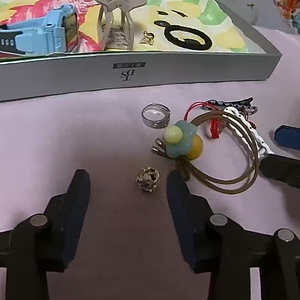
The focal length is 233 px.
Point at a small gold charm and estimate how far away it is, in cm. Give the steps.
Location: (148, 179)
Endpoints: (142, 190), (154, 168)
Size in the image = √((154 - 142)² + (190 - 168)²) = 25 px
Physical size ≈ 1.5 cm
Distance = focal length × physical size / size in the image = 233 × 1.5 / 25 = 14.0 cm
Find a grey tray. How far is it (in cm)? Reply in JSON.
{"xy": [94, 80], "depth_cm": 16.3}
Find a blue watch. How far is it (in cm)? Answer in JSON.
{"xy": [34, 34], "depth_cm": 14.9}
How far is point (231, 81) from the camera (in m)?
0.218
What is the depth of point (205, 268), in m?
0.064
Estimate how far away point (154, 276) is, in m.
0.099
